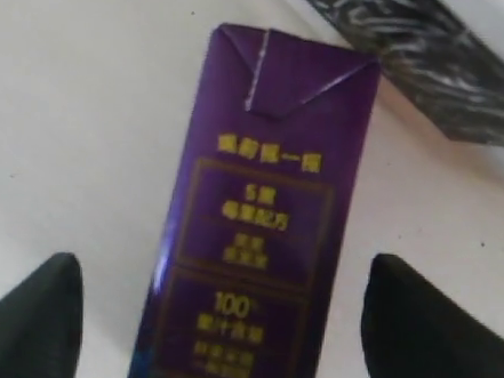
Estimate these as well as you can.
Tell me the gap between the fingertips and the dark purple carton at (255, 257).
=> roughly 2.5 centimeters
